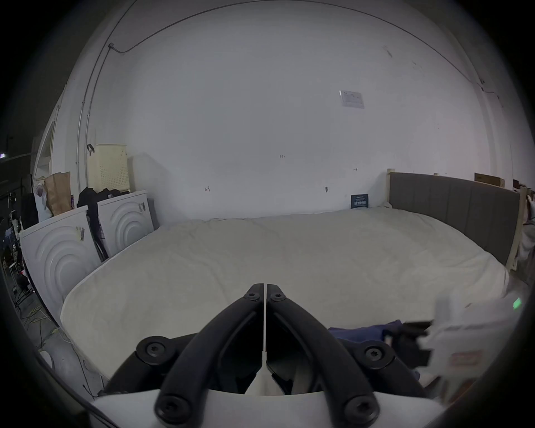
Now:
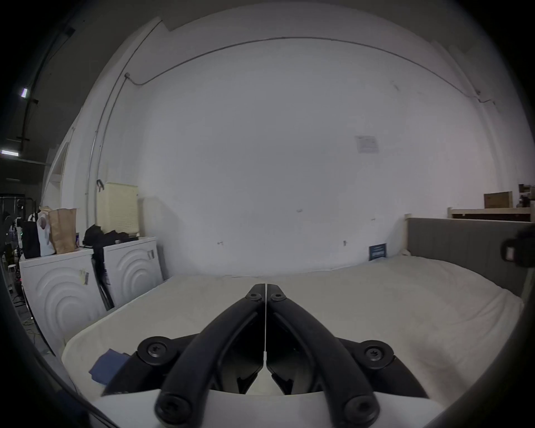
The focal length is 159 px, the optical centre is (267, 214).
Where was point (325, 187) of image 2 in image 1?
[308, 135]
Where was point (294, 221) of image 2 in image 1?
[277, 166]
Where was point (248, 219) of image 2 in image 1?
[233, 164]
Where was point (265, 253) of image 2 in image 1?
[250, 196]
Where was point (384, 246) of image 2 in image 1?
[366, 196]
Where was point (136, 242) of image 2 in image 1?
[128, 195]
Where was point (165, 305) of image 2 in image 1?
[155, 246]
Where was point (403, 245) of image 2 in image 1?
[385, 198]
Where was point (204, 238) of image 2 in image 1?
[191, 186]
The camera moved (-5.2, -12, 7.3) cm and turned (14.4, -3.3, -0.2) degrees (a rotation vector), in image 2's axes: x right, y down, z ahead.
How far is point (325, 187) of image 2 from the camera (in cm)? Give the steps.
Match in image 1: (308, 135)
Lens distortion: too large to triangulate
Estimated depth ≈ 113.7 cm
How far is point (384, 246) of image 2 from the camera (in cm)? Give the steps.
Match in image 1: (366, 196)
Lens distortion: too large to triangulate
Estimated depth ≈ 107.9 cm
